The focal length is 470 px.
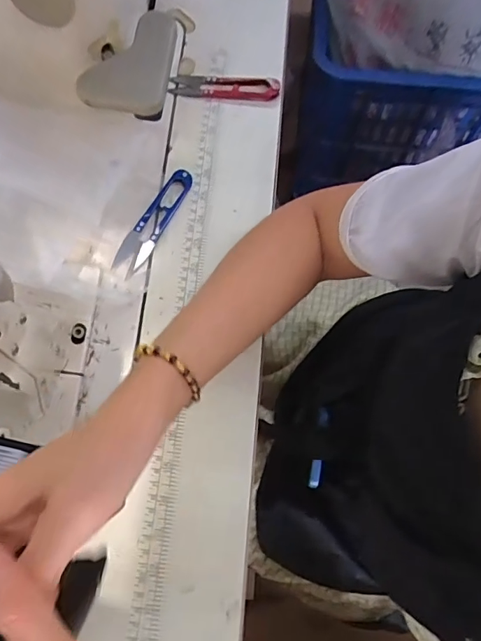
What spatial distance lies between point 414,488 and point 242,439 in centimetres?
13.9

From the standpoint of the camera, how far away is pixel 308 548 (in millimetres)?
525

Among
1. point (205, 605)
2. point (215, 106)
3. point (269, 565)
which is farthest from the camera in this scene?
point (269, 565)

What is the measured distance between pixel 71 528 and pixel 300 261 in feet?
0.698

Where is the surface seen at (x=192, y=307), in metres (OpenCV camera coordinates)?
(-0.031, -0.009, 0.308)

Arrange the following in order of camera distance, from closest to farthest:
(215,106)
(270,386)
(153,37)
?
(153,37) < (215,106) < (270,386)

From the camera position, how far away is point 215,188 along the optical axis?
1.518 feet

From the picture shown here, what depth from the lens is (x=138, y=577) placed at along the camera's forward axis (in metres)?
0.361

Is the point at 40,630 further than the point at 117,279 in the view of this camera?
No

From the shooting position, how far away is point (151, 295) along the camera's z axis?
1.381 ft

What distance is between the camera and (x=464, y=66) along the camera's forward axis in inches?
23.11

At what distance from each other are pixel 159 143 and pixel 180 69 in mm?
114

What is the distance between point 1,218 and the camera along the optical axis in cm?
39.6

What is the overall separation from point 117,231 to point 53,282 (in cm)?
8.3

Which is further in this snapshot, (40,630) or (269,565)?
(269,565)

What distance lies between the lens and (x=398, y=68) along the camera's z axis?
634 mm

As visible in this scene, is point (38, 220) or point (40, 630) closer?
point (40, 630)

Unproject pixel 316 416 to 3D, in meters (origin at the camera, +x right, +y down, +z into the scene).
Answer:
(0.079, 0.101, 0.491)

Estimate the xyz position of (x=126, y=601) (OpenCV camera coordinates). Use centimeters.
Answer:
(-8.6, 21.3, 35.6)

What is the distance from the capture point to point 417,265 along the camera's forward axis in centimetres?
29.8

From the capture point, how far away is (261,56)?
75.6 centimetres

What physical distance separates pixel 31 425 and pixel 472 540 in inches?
12.53

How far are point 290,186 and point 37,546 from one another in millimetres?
731
